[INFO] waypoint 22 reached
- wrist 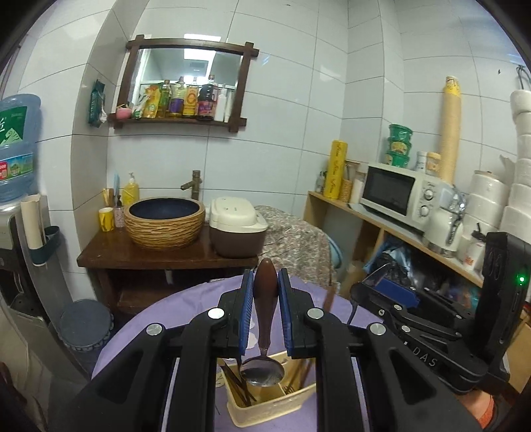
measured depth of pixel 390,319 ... 0.112 m
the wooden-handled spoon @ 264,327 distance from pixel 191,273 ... 1.055 m
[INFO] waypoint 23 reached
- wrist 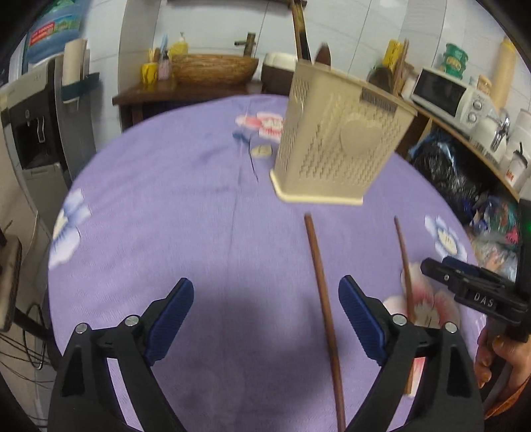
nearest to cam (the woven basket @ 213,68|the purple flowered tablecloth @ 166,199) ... the purple flowered tablecloth
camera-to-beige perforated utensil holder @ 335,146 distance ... 0.194 m
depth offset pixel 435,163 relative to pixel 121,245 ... 0.418 m
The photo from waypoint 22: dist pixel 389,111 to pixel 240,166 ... 1.006 m
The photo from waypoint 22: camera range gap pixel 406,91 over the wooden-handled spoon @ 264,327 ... 0.826 m
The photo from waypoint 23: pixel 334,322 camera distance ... 0.149 m
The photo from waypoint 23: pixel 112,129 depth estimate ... 0.649 m
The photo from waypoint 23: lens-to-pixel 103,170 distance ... 0.210 m
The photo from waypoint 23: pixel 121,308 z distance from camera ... 0.116 m
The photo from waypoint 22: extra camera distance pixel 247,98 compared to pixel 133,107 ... 0.263 m
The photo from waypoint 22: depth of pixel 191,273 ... 1.052 m
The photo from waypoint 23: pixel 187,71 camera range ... 0.574 m
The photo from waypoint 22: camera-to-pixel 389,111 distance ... 0.951 m
